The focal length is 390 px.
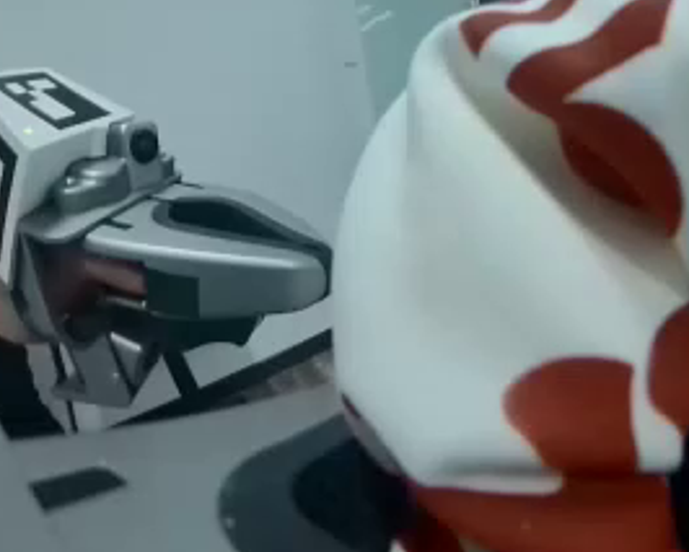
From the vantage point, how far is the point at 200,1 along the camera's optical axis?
59.81 inches

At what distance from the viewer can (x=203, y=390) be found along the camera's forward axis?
2.076m

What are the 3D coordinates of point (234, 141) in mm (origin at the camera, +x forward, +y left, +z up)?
(1766, 514, 570)

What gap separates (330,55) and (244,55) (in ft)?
1.372

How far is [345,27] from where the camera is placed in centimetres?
178.8

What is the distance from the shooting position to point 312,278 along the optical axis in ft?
0.564

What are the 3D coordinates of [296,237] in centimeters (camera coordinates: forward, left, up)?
(18.7, 2.2, 1.7)

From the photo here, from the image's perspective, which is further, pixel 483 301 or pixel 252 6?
pixel 252 6

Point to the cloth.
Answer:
(563, 211)

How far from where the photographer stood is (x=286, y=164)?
1.882 m

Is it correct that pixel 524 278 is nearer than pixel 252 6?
Yes

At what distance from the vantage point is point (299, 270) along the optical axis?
0.170 metres

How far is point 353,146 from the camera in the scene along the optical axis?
197.9cm

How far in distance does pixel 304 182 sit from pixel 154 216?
179.6 cm

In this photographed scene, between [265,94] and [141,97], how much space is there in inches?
20.98

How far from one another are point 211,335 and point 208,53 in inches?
69.91

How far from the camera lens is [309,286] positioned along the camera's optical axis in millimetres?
174
